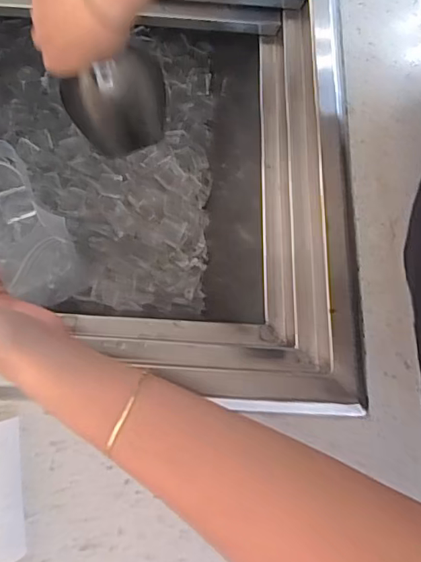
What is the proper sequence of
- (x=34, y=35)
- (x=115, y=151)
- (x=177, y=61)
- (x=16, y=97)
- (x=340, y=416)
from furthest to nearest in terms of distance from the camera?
(x=177, y=61) > (x=16, y=97) > (x=115, y=151) > (x=340, y=416) > (x=34, y=35)

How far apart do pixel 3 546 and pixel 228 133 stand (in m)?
0.496

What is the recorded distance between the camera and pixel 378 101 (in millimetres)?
401

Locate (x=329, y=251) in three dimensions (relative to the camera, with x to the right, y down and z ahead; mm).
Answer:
(87, -28, 393)

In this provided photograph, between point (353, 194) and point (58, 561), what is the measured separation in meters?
0.321

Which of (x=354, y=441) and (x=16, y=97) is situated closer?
(x=354, y=441)

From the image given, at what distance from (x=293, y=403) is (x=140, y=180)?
0.371 m

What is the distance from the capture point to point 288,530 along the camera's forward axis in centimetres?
26.8

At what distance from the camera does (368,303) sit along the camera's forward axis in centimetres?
39.2

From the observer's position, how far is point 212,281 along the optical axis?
0.673 m

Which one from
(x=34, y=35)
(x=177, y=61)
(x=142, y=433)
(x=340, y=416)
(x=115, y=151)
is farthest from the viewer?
(x=177, y=61)

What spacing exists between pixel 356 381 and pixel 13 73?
0.522 metres

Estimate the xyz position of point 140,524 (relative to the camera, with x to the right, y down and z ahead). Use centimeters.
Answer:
(-5.0, 14.9, 35.5)

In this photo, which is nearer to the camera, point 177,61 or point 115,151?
point 115,151

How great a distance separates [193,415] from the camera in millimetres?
292

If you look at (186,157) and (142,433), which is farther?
(186,157)

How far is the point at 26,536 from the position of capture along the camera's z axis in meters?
0.337

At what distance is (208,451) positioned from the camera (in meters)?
0.282

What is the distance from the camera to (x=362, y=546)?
0.866 feet

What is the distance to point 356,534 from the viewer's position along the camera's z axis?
26.6 cm

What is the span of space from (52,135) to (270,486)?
1.646 feet

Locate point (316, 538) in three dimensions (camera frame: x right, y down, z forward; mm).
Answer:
(43, 109, 266)

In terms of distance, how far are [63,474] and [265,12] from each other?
396 millimetres
